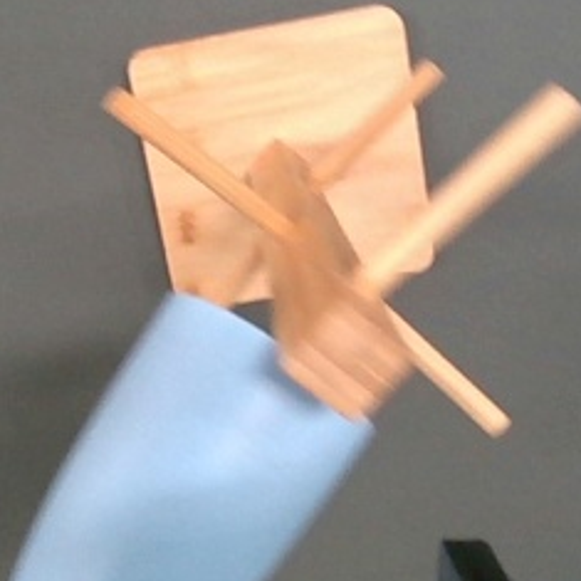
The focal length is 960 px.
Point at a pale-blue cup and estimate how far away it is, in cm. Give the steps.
Pixel: (208, 461)
Endpoints: (79, 437), (271, 572)
Apparent span = √((271 - 79)² + (572 - 437)²) = 235 px
Real span ≈ 7.0 cm
Distance from the camera = focal length × real span / apparent span = 960 × 7.0 / 235 = 28.6 cm
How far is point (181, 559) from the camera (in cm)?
26.7
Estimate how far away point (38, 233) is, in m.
0.595
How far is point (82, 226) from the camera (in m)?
0.594
